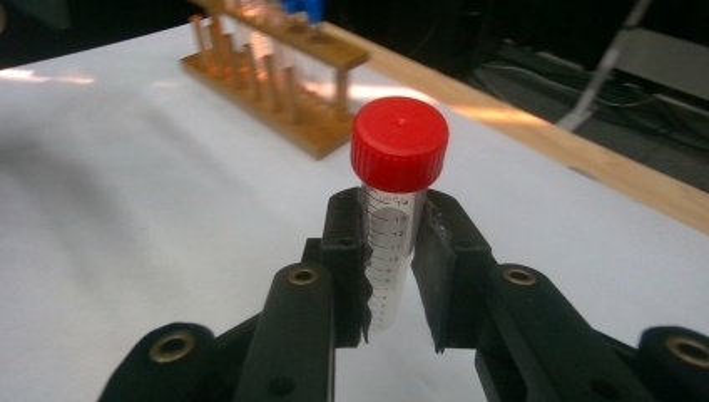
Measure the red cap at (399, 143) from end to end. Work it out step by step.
True size ≈ 1.8 cm
Edges: (399, 97), (399, 191)
Size in the image = 191 − 97 = 94 px
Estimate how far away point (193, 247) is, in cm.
26.8
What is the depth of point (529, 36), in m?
1.942
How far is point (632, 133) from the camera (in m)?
1.524
